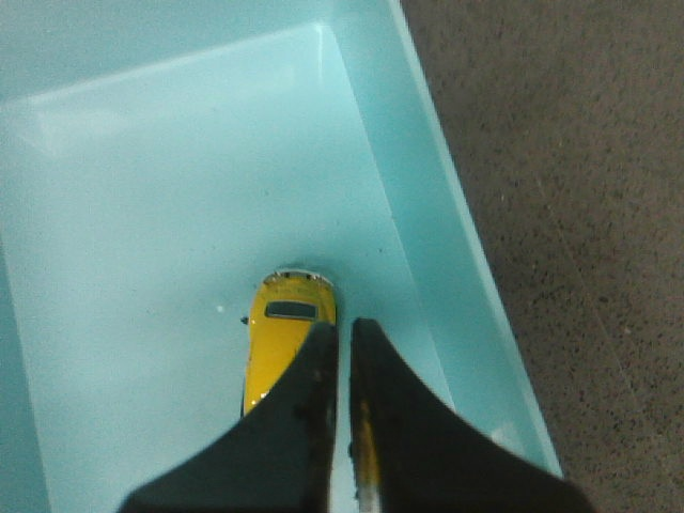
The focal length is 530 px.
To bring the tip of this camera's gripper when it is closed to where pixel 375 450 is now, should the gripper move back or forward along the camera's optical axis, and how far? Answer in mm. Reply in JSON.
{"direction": "back", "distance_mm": 50}

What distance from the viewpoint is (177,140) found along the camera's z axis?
0.302 metres

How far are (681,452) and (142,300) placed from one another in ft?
0.981

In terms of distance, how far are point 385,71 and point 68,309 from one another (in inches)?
8.31

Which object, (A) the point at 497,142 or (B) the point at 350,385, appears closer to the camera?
(B) the point at 350,385

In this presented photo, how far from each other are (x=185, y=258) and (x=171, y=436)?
9.1 cm

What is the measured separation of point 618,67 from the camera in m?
0.333

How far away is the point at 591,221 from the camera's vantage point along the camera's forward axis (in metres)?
0.309

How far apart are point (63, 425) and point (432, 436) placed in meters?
0.264

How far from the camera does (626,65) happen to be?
1.095ft

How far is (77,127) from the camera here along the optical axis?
30.1cm

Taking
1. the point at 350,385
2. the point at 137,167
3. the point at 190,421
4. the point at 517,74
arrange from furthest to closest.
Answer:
1. the point at 517,74
2. the point at 137,167
3. the point at 190,421
4. the point at 350,385

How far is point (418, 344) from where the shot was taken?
0.940ft

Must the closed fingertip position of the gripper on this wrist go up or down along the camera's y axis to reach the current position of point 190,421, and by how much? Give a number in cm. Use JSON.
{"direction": "down", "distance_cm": 6.2}

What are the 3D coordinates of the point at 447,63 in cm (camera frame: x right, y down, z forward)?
(6.4, -10.6, 32.6)

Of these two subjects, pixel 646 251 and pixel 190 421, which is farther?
pixel 646 251

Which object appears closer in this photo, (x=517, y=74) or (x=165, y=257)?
(x=165, y=257)

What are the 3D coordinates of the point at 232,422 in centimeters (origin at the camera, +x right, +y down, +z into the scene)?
(-5.6, 9.6, 27.0)

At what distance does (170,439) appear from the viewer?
26.8 centimetres

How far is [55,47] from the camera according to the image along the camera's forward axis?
0.935ft

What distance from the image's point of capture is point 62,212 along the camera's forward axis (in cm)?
29.3

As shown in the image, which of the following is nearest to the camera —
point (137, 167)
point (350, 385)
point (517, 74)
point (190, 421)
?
point (350, 385)

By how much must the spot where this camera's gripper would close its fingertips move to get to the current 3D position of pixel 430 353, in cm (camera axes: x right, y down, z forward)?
(4.8, 3.1, 17.0)

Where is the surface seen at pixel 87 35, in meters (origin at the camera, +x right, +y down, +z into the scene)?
(-0.136, -0.106, 0.283)

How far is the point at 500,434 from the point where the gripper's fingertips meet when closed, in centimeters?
15.6

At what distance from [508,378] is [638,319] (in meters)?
0.126

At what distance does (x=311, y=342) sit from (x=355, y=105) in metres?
0.236
